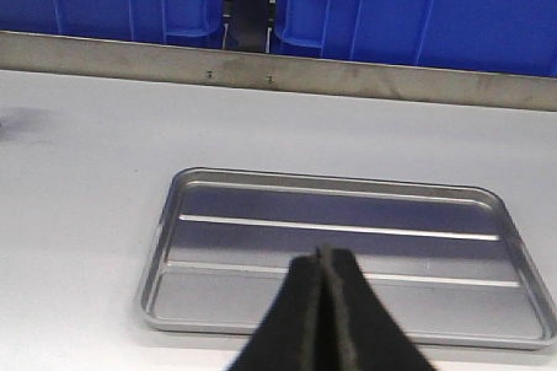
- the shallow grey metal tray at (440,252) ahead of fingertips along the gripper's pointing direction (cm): 24.7
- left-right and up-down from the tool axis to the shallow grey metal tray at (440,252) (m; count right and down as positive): [+0.079, +0.141]
